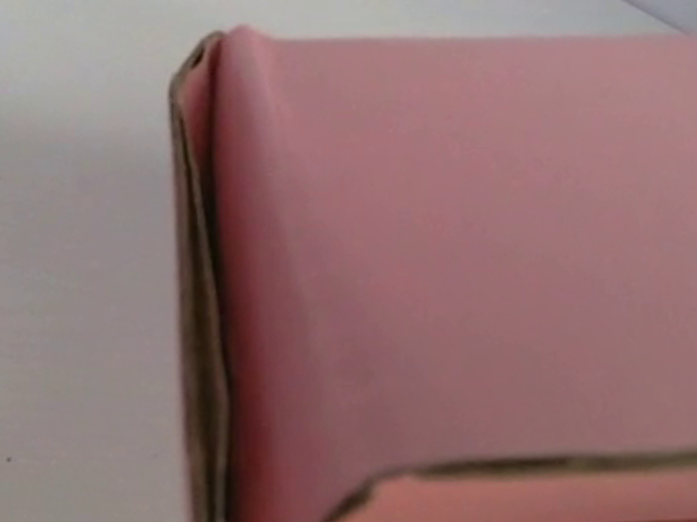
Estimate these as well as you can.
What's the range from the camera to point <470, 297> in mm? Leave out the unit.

63

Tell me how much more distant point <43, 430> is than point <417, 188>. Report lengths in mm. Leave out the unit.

147

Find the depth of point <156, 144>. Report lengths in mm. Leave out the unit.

298

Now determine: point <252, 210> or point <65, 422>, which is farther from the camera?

point <65, 422>

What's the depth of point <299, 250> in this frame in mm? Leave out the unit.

64

